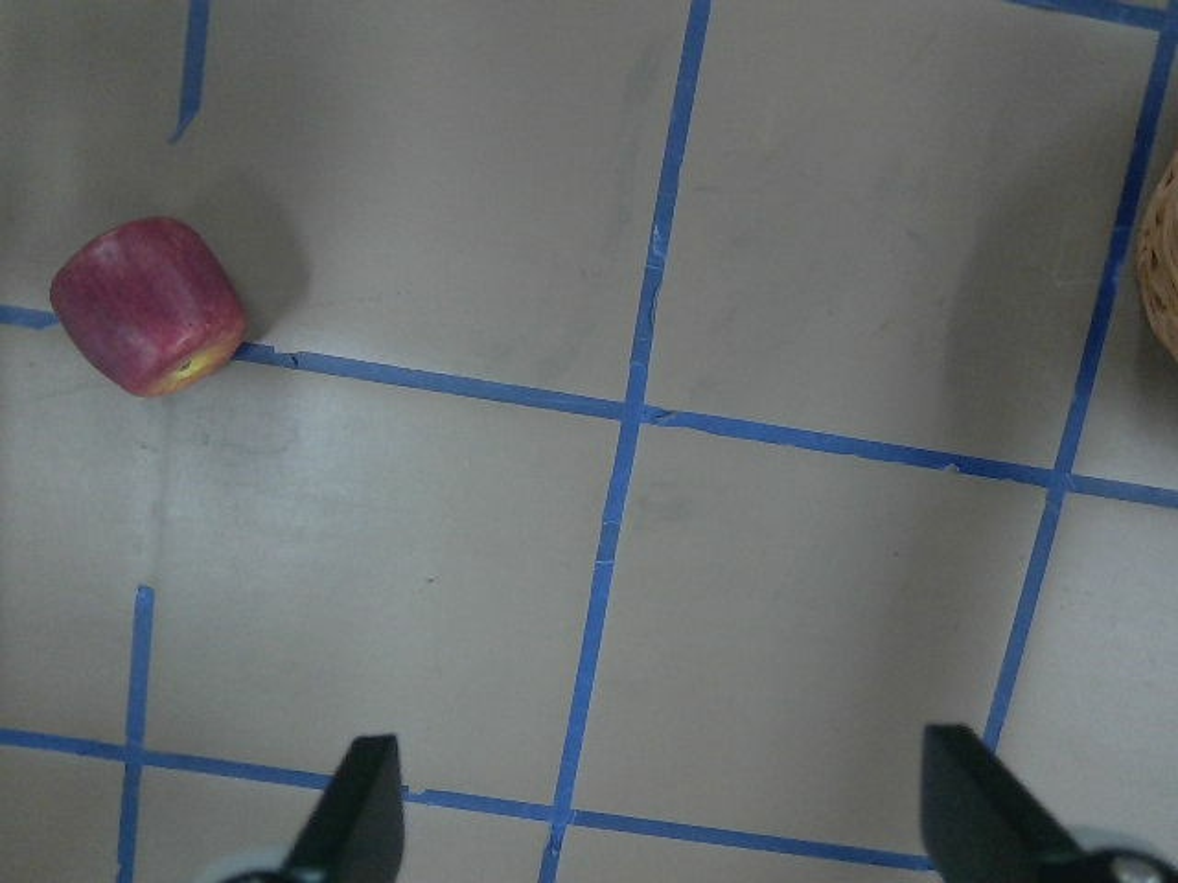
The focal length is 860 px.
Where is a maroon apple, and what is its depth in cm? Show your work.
Location: (144, 298)
Edge pixels: (106, 234), (192, 382)
Apparent size = sqrt((192 - 106)**2 + (382 - 234)**2) = 171 px
Real size ~ 7.5 cm
Depth = focal length * real size / apparent size = 860 * 7.5 / 171 = 37.7 cm
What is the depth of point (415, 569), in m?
0.468
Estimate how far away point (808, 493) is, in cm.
46.4
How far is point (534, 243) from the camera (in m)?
0.439
